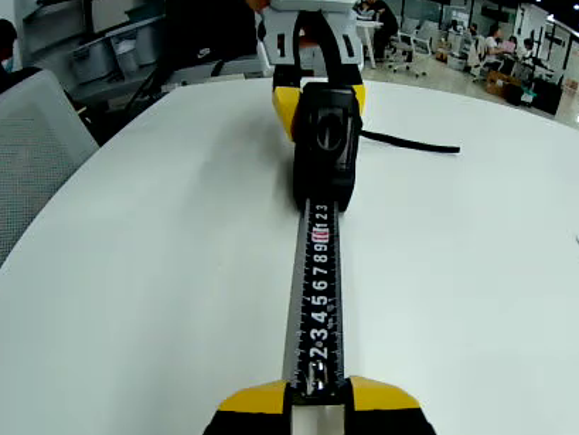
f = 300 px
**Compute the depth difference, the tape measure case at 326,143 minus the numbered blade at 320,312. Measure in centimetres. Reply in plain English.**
By about 5.1 cm.

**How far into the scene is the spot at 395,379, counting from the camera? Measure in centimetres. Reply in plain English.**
Close to 12.8 cm.

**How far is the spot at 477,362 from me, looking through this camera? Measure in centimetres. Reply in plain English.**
Looks like 12.8 cm.

